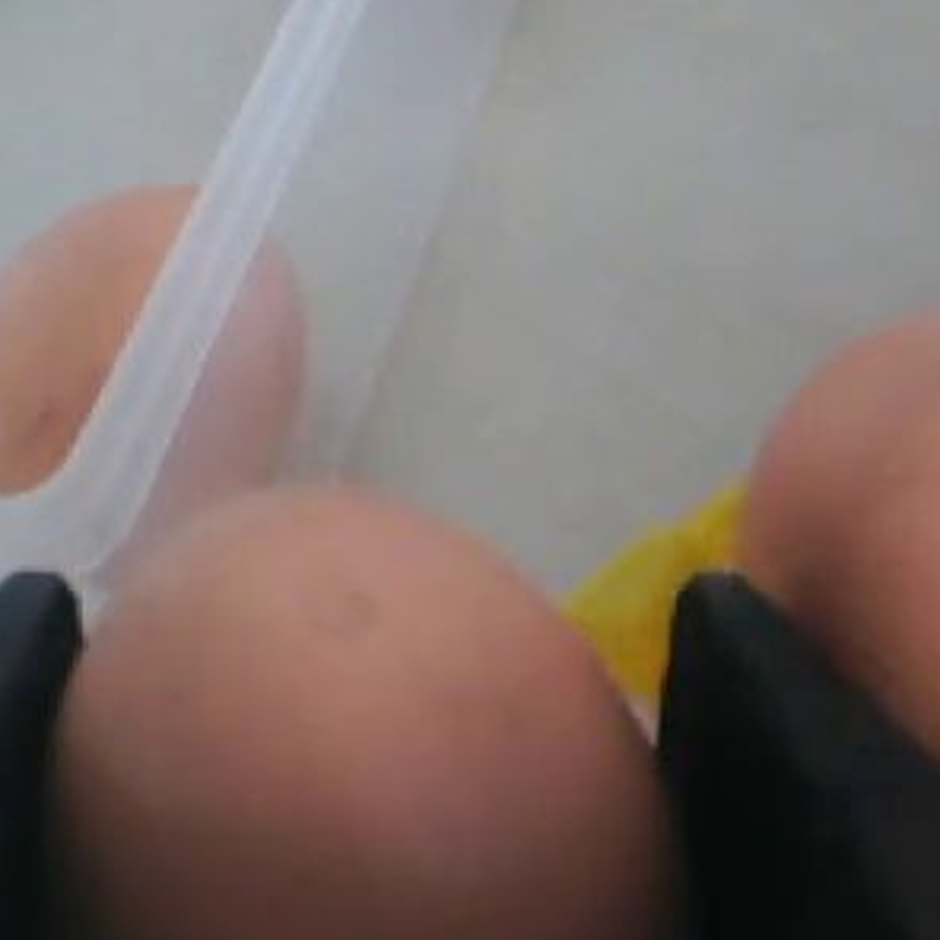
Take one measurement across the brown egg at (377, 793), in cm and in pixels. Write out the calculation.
Actual span ≈ 3.8 cm
Edge pixels: (55, 793), (662, 793)
Span in the image = 662 - 55 = 607 px
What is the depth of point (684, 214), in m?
0.233
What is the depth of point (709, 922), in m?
0.105
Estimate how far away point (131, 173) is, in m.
0.274
